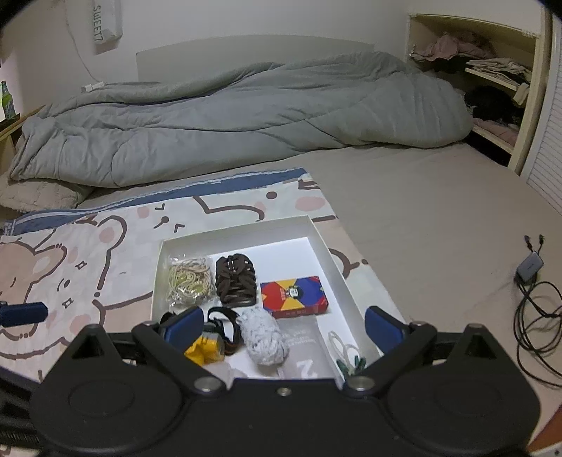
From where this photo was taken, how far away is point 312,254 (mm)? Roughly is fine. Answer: approximately 468 mm
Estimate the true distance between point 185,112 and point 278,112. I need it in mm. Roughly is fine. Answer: approximately 296 mm
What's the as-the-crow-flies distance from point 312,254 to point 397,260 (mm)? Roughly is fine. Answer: approximately 164 mm
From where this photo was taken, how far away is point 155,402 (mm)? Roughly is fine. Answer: approximately 45 mm
